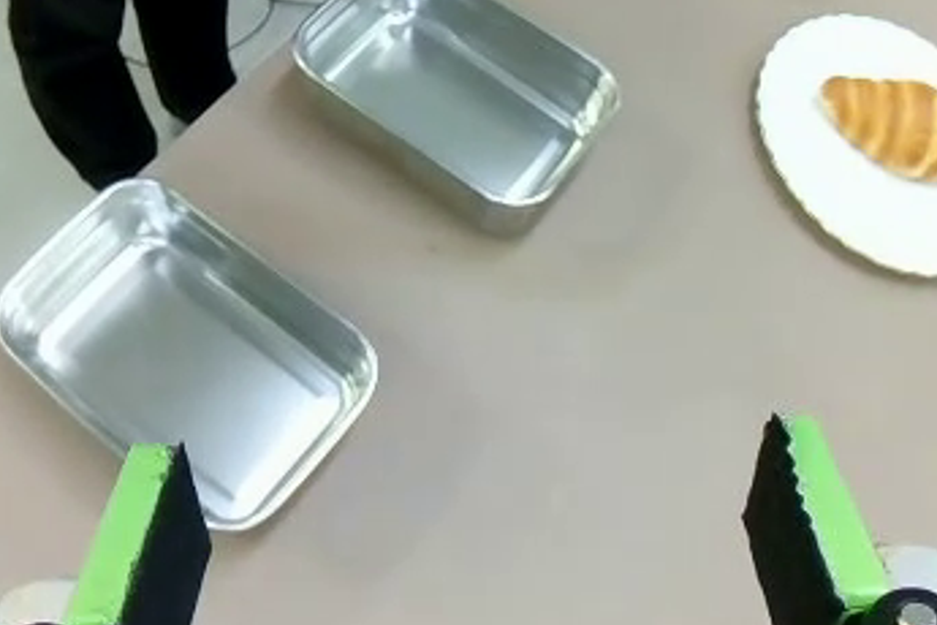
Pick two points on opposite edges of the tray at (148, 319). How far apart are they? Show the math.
True size ≈ 12.8 cm
Edge pixels: (109, 442), (256, 257)
Size in the image = sqrt((256 - 109)^2 + (442 - 257)^2) = 236 px
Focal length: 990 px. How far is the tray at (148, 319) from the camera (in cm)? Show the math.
Depth = focal length * true size / size in the image = 990 * 12.8 / 236 = 53.7 cm
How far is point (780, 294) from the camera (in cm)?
60.3
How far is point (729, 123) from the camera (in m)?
0.666
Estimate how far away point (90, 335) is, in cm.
53.8
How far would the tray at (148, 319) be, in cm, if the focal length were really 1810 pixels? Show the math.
Depth = focal length * true size / size in the image = 1810 * 12.8 / 236 = 98.2 cm
